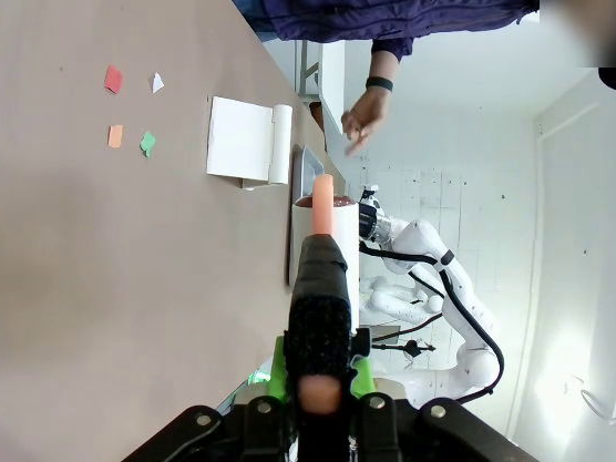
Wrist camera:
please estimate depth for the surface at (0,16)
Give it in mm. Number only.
172

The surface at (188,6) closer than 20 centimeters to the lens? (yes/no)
no

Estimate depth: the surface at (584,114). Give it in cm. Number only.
261.0

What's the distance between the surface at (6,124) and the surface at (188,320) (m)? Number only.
0.326

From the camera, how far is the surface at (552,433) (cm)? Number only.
266.4

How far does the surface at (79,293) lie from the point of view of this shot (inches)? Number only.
10.9

